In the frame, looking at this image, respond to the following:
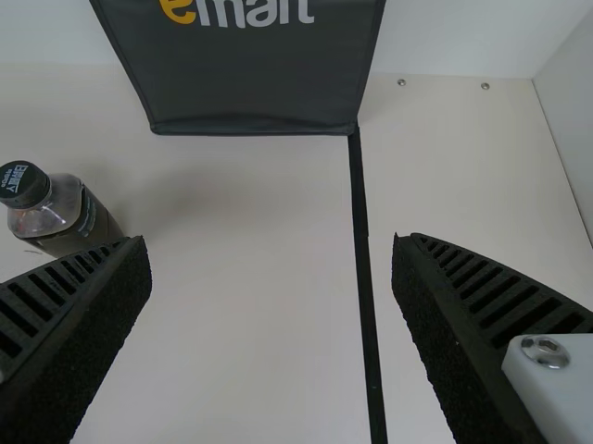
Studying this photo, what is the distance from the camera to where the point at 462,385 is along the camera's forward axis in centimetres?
7.1

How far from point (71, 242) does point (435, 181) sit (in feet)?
1.48

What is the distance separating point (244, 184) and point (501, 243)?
13.81 inches

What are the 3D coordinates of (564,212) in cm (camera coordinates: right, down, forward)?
(37.1, -1.3, 49.9)

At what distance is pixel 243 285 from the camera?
1.432 ft

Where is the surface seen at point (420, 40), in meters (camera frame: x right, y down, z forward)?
(0.185, -0.274, 0.543)

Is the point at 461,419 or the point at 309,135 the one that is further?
the point at 309,135

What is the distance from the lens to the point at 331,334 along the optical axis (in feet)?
1.37

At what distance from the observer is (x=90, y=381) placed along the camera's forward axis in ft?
0.26

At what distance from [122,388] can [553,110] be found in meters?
0.70

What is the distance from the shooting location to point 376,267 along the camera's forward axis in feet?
1.49

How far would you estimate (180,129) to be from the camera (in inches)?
20.31

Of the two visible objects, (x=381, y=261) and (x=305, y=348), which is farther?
(x=381, y=261)

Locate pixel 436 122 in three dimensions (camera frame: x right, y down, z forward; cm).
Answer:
(21.4, -15.2, 55.7)

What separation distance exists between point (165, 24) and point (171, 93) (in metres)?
0.11

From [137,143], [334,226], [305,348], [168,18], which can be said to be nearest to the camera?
[168,18]

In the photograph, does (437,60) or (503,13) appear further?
(437,60)

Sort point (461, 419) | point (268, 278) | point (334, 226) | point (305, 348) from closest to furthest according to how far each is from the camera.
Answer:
point (461, 419) → point (305, 348) → point (268, 278) → point (334, 226)

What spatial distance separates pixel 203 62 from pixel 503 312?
41.3 centimetres

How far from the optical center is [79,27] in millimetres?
521

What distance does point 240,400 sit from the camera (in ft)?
1.26

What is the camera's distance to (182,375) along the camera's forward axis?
0.39 m

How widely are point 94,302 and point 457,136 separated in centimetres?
56.7
